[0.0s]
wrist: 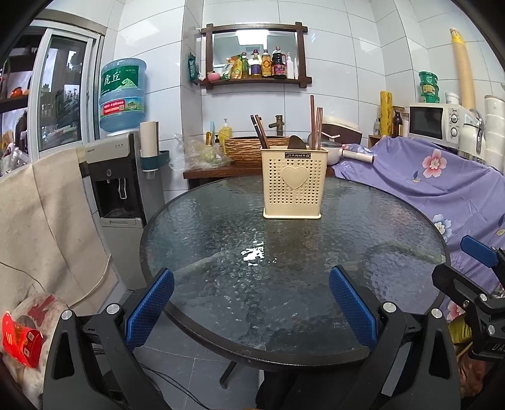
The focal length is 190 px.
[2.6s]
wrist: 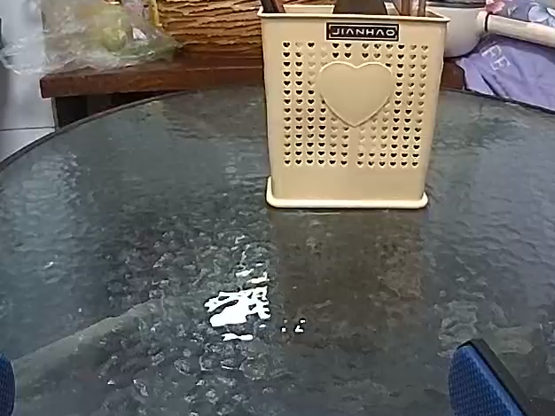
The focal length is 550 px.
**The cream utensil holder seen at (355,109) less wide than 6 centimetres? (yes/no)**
No

